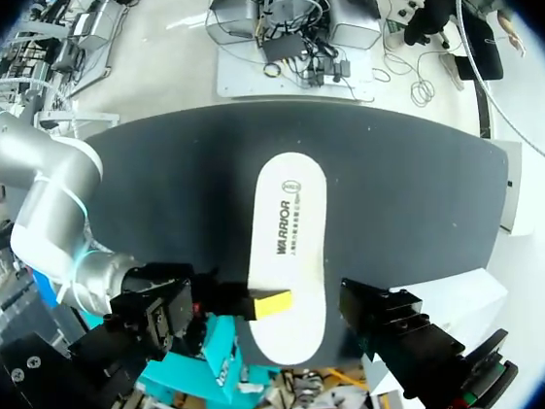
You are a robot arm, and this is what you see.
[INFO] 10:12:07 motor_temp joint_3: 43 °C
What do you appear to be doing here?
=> I seem to be handling a shoe insole on the table.
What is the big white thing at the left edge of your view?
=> A robot arm
What depth would a depth sensor at the camera report for the point at (244, 200) (cm)?
=> 35 cm
Please tell me the depth of the insole @ (288, 236) as seen from the camera. [cm]
=> 19 cm
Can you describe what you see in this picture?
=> A white shoe insole lies on a dark table between black gripper parts, with a white robot arm on the left and cables and equipment around the table.
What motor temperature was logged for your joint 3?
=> The logged motor temperature for joint 3 was 43 °C.
